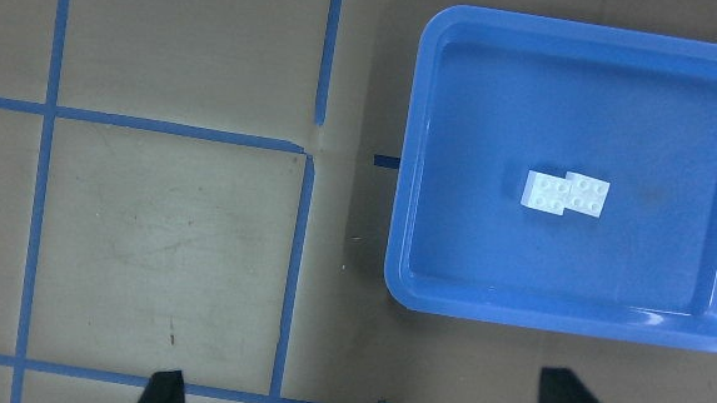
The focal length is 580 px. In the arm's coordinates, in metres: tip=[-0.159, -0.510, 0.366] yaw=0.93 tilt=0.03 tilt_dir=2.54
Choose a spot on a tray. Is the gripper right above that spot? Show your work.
Tray: at (518, 93)
Going straight down, the gripper lands at: (334, 199)
Offset right in the image: about 0.166 m
Offset up in the image: about 0.094 m
Image right, in the arm's axes = (cos(yaw), sin(yaw)) = (cos(0.93), sin(0.93)) = (0.598, 0.802)
Image up, in the arm's axes = (-sin(yaw), cos(yaw)) = (-0.802, 0.598)
Move = offset right * image right + offset up * image up = 0.166 * (0.598, 0.802) + 0.094 * (-0.802, 0.598) = (0.024, 0.189) m
Target = tip + move = (-0.159, -0.510) + (0.024, 0.189) = (-0.135, -0.321) m
Distance to move = sqrt(0.024^2 + 0.189^2) = 0.191 m
Lined up (within 0.02 m)? 0.191 >= 0.02, so no
